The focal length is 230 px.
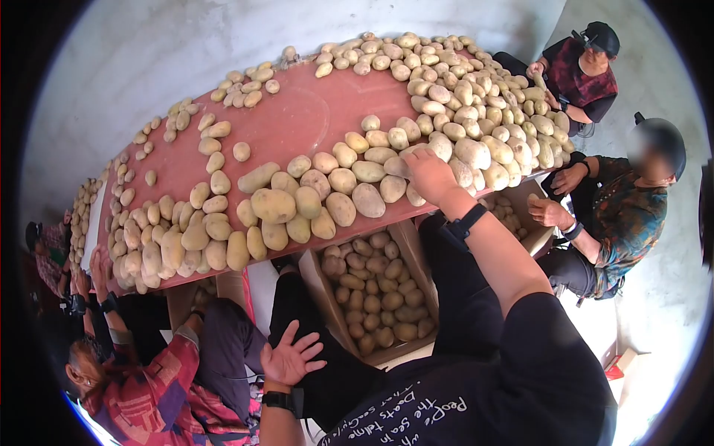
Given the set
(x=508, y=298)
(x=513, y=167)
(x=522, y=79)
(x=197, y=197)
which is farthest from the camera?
(x=522, y=79)

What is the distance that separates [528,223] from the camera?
866 millimetres

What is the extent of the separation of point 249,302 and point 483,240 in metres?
0.843

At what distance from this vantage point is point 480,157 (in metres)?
0.473

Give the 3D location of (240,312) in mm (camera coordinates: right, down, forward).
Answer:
(-341, 252, 501)

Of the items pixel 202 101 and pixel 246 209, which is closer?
pixel 246 209

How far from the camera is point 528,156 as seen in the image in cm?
48.6

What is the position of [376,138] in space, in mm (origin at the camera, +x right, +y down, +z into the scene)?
(19, -195, 540)

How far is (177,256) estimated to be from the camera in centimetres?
35.5

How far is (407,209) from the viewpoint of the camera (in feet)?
1.745

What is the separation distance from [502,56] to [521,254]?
1.200 metres

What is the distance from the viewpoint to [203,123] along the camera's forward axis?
0.579 metres

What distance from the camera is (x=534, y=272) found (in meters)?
0.276

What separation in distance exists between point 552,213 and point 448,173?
38.4 cm

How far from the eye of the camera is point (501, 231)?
0.321m

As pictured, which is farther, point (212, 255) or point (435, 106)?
point (435, 106)

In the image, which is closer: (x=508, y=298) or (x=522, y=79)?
(x=508, y=298)

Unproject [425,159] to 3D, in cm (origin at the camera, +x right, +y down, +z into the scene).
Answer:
(10.7, -11.1, 41.8)

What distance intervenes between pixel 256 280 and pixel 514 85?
128.1cm

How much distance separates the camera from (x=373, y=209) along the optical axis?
0.482 metres

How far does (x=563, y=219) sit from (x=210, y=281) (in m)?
1.279

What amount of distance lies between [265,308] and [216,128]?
2.270 feet

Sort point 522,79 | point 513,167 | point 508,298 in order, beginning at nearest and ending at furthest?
point 508,298 < point 513,167 < point 522,79
